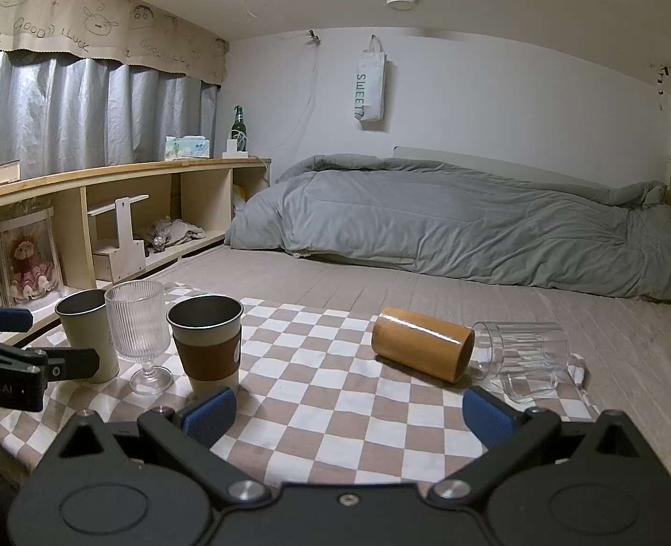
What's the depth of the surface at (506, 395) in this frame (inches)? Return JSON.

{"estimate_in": 14.6}

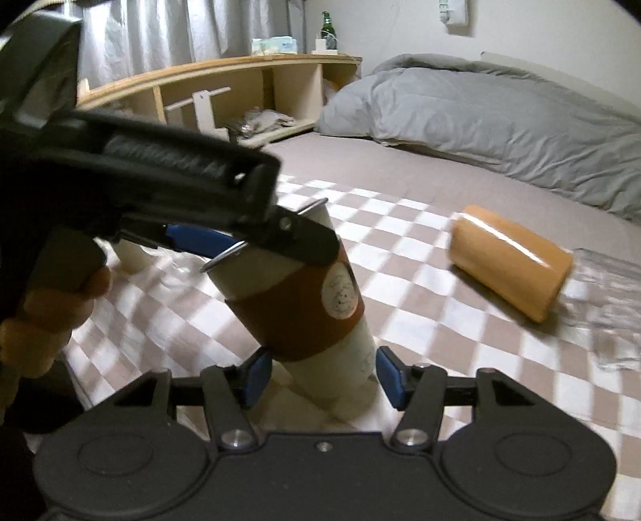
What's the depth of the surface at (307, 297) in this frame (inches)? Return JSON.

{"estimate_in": 5.0}

